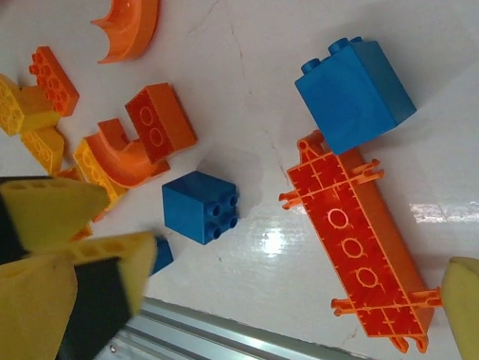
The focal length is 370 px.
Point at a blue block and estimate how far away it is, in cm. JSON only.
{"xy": [353, 93], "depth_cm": 15.3}
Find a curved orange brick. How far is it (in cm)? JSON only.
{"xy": [130, 22], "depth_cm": 25.8}
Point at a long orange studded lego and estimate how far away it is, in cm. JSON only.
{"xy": [391, 300], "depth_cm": 17.6}
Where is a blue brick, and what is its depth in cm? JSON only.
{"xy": [164, 251], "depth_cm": 31.2}
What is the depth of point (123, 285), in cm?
17.2
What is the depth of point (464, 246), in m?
0.172
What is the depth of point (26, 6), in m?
0.361
